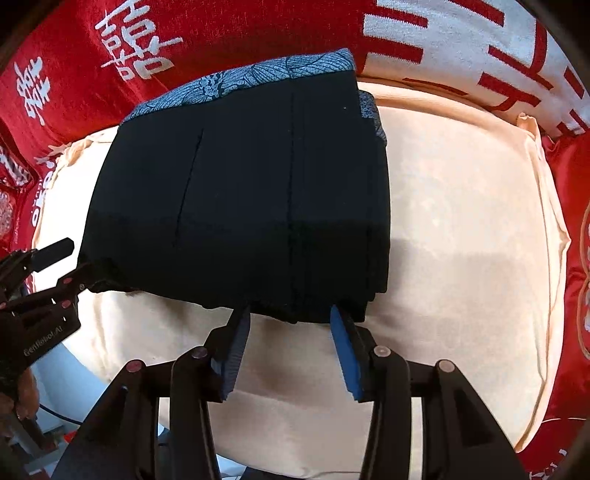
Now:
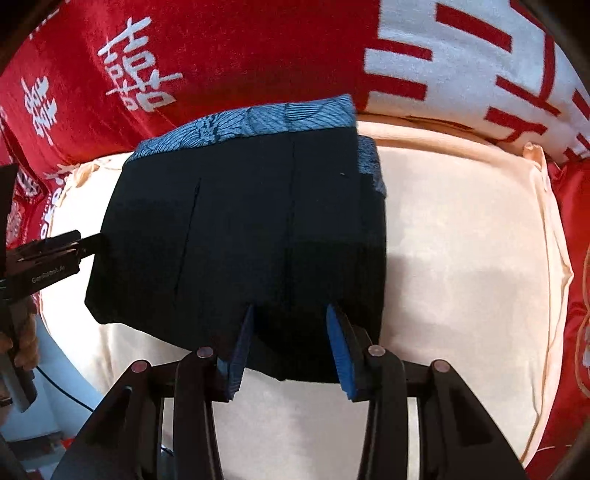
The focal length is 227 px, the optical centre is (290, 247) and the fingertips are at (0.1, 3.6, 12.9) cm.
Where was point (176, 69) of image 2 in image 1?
[176, 34]
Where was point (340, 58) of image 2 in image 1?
[339, 21]
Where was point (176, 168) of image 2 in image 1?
[176, 126]
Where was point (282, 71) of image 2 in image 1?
[282, 33]
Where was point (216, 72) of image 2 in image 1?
[217, 36]
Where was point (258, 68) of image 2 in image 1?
[258, 31]
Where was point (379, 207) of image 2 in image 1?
[381, 155]
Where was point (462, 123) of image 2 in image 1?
[457, 88]
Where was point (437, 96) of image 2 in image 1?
[432, 60]
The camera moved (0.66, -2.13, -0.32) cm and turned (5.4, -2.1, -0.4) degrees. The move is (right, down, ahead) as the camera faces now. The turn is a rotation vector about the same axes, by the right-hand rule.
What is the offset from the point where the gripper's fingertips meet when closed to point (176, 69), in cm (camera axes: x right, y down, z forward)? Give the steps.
Match in image 1: (176, 34)
Lens distortion: too large to triangulate
Depth: about 14.6 cm
Right of the camera: about -11.0 cm
Down from the camera: about -17.1 cm
From the fingertips = (right, down, depth) - fingertips = (-11.0, -17.1, 14.6) - (0.1, 3.6, 12.9) = (-11.1, -20.7, 1.7) cm
Between the fingers? no
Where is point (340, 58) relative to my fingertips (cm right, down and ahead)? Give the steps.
Match in image 1: (339, 21)
Lens distortion: too large to triangulate
Depth: about 12.1 cm
Right of the camera: about 3.7 cm
Down from the camera: about -14.0 cm
From the fingertips = (right, down, depth) - fingertips = (3.7, -14.0, 12.1) - (0.1, 3.6, 12.9) = (3.6, -17.6, -0.8) cm
Between the fingers? no
